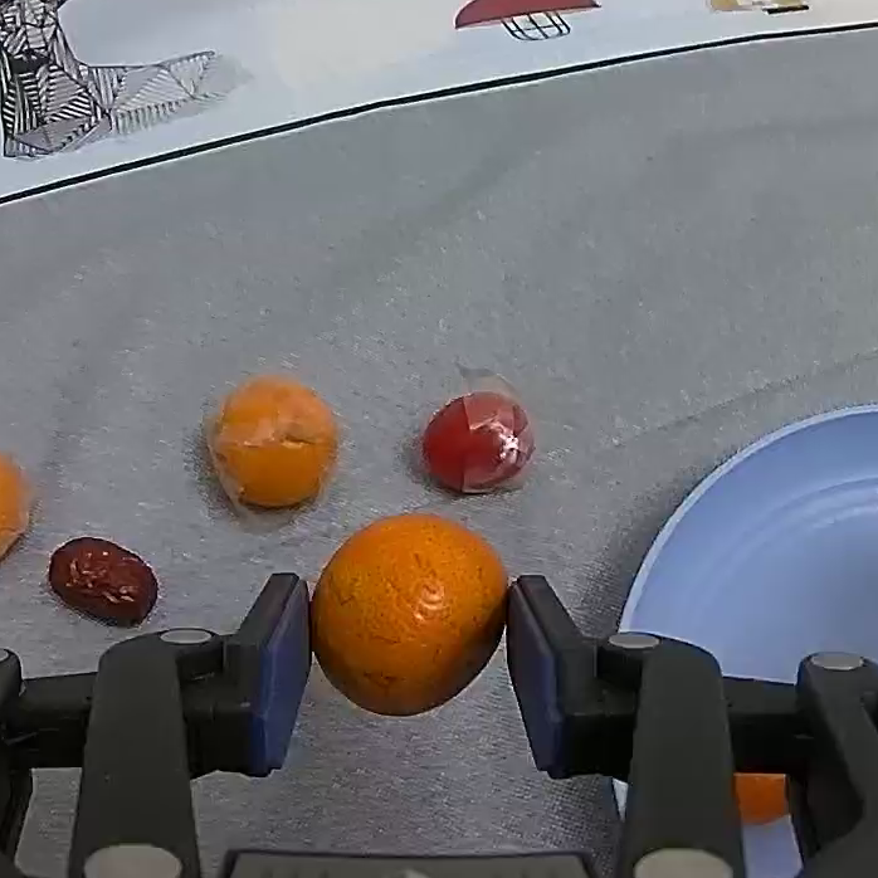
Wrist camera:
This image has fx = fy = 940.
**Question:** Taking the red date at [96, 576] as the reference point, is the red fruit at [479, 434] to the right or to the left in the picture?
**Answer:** Right

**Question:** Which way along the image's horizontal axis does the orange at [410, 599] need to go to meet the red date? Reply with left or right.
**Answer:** Left

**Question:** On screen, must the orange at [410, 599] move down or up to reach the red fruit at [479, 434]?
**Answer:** Up

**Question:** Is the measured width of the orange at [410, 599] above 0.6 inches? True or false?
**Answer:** True

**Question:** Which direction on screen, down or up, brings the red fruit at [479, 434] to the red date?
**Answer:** Down

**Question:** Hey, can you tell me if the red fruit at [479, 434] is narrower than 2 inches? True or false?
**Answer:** True

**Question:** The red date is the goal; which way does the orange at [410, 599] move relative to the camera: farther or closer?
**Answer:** Farther

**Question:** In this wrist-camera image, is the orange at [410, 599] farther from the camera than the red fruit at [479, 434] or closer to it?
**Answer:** Closer

